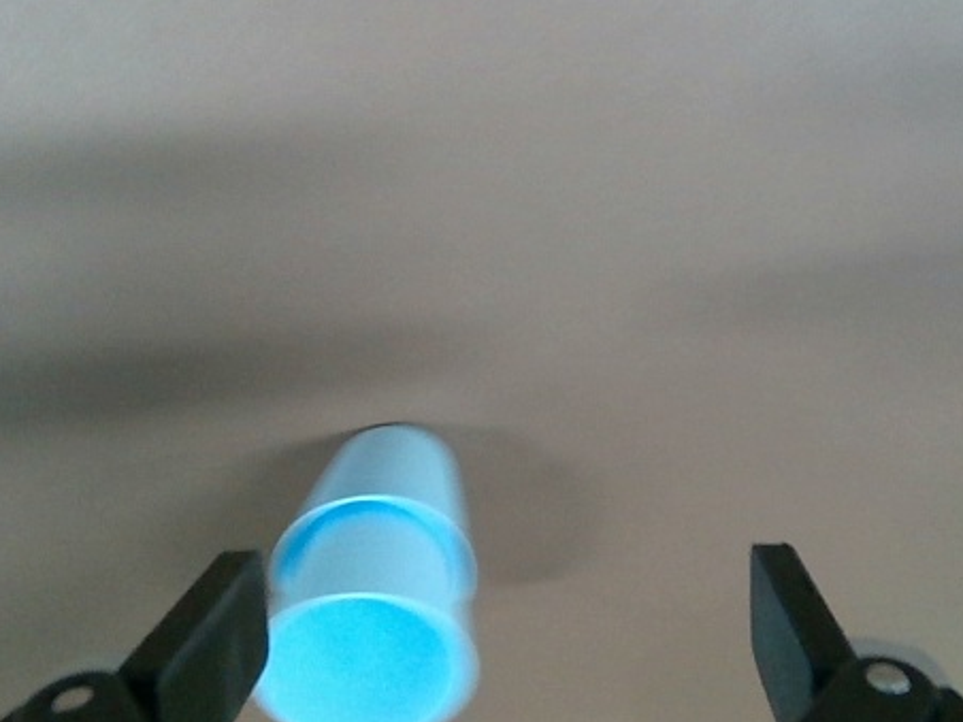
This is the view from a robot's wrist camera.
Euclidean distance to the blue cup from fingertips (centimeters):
14.0
